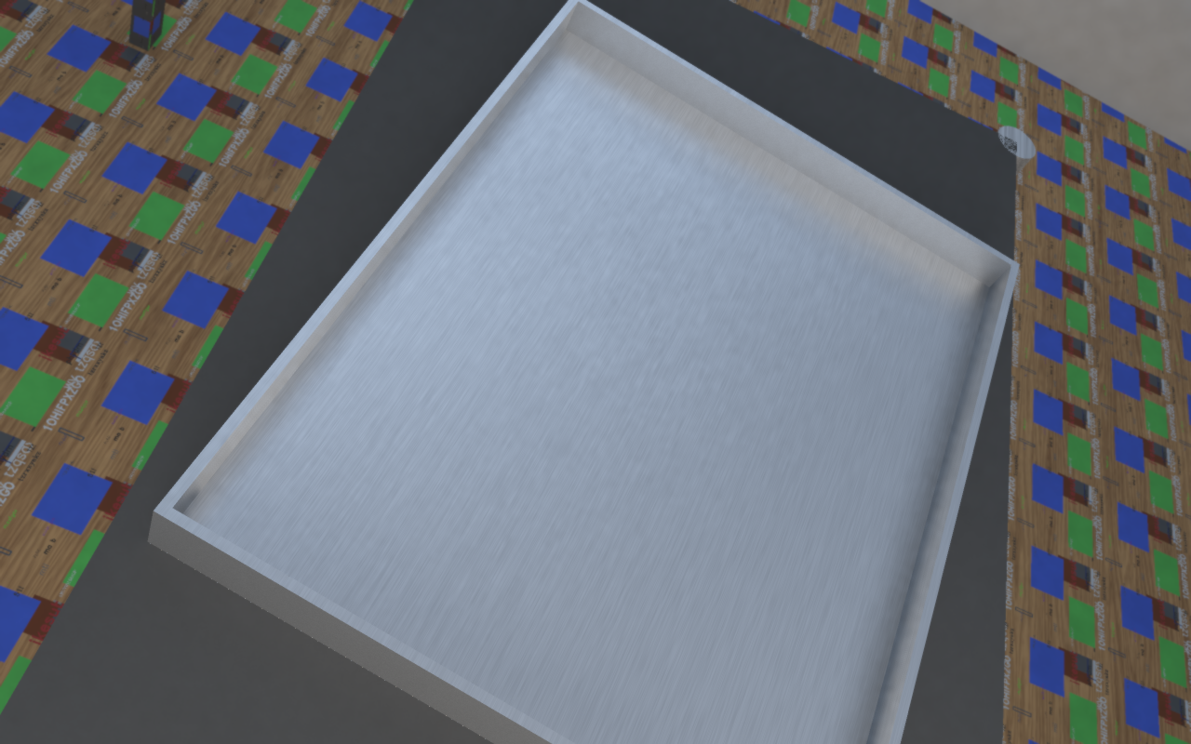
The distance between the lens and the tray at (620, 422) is 1.4 ft.
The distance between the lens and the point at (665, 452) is 1.4 ft.
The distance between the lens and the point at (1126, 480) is 8.6 ft.
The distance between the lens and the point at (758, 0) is 10.2 ft.
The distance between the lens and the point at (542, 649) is 1.2 ft.
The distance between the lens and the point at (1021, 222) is 9.8 ft.
